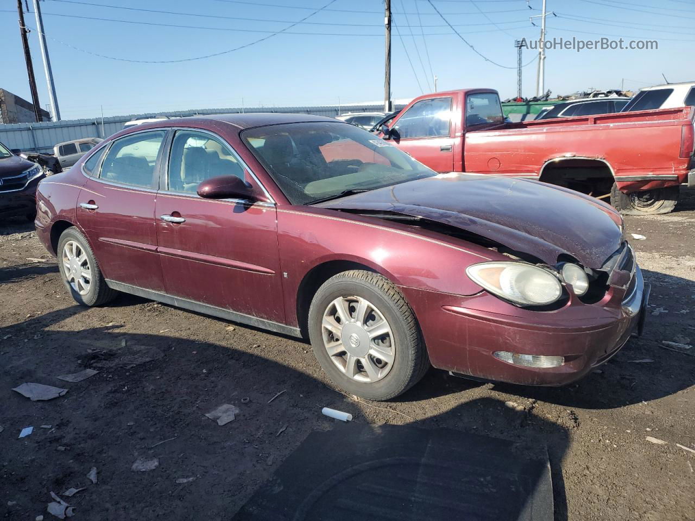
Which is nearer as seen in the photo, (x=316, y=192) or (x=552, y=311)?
(x=552, y=311)

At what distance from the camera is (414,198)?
11.2 feet

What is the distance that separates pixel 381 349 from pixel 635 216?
6.46 metres

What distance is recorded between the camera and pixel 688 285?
4.85m

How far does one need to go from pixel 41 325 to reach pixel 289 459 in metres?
3.16

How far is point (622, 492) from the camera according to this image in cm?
234

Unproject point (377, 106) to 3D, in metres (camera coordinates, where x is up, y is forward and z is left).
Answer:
(9.55, 33.81, -1.87)

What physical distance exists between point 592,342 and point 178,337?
3.03m

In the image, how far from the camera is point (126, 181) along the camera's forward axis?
176 inches

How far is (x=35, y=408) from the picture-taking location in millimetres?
3344

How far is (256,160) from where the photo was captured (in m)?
3.63

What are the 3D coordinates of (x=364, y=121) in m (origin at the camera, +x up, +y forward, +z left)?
(4.94, 19.41, -0.61)

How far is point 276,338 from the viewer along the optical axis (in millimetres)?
4184

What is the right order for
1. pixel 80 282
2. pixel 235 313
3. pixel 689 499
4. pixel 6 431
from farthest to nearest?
pixel 80 282 > pixel 235 313 > pixel 6 431 > pixel 689 499

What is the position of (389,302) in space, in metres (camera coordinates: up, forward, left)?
(-0.22, 2.91, -0.22)

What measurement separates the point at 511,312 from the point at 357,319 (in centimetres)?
88

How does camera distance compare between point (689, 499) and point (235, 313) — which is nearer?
point (689, 499)

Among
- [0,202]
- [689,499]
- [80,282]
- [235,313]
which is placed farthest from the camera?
[0,202]

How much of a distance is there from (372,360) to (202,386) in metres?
1.17

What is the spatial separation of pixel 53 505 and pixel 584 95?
2950 centimetres

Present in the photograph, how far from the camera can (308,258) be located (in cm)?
324

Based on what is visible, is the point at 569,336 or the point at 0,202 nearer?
the point at 569,336

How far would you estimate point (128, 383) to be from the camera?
11.8ft
